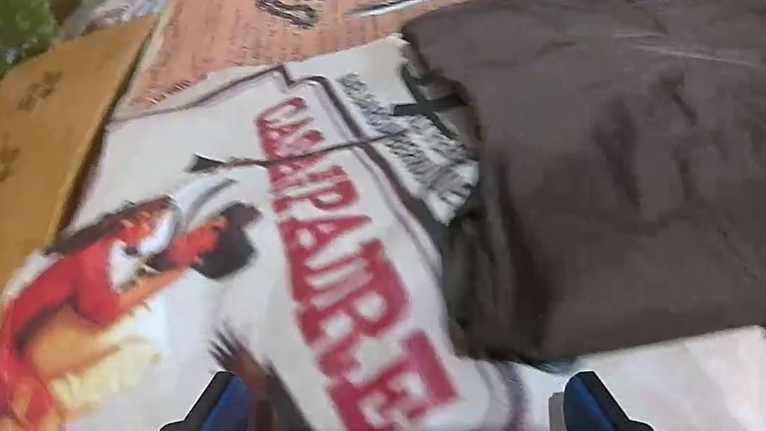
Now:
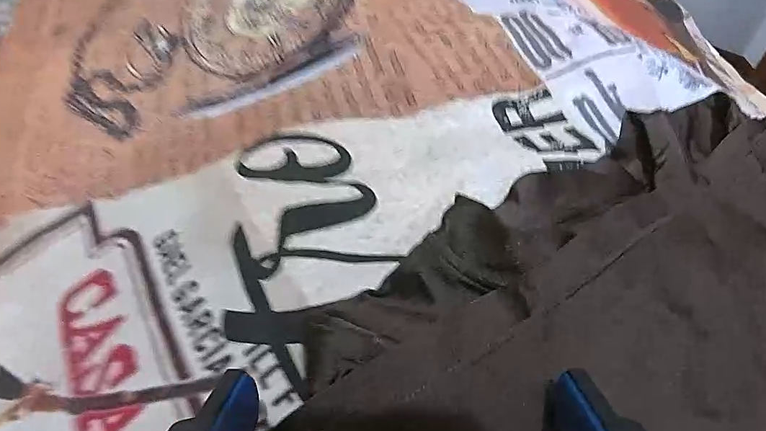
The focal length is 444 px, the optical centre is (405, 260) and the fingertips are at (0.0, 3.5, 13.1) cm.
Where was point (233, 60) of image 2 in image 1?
out of view
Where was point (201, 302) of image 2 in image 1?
[376, 103]
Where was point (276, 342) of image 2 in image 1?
[431, 114]
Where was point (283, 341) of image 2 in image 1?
[436, 113]
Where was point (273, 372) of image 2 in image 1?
[429, 127]
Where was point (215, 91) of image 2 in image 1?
[378, 0]
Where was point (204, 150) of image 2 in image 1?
[373, 33]
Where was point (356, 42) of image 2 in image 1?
out of view
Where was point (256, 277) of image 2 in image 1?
[417, 86]
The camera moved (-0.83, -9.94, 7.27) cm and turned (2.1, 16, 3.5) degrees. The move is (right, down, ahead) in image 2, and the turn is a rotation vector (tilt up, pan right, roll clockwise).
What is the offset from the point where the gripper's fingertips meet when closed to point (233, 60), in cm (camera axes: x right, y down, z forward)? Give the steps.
Match in image 1: out of view, so can't triangulate
Estimated depth ~ 25.4 cm
Right of the camera ~ -11.3 cm
Down from the camera ~ -13.1 cm
From the fingertips = (right, down, depth) - fingertips = (-11.3, -13.1, 25.4) - (0.0, 3.5, 13.1) = (-11.3, -16.6, 12.3) cm
Would closing now pinch that exact spot? no
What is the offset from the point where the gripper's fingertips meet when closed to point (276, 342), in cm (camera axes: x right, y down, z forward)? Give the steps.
Match in image 1: (431, 114)
Lens distortion: small
With the camera's turn undone = (431, 114) rotated by (-2.1, -16, -3.5) degrees = (297, 131)
Disparity in y = 131 - 342 = -211 px
Pixels from centre = 131 - 260 = -129 px
Depth = (focal length * move down - pixels from centre * move ahead) / disparity = (444 * (-9.94) - (-129) * 7.27) / (-211) = (-4413.36 - (-937.83)) / (-211) = -3475.53 / (-211) = 16.5 cm
Right of the camera ~ -5.0 cm
Down from the camera ~ 3.2 cm
From the fingertips = (right, down, depth) - fingertips = (-5.0, 3.2, 16.5) - (0.0, 3.5, 13.1) = (-5.0, -0.3, 3.4) cm
Would closing now pinch that exact spot? no
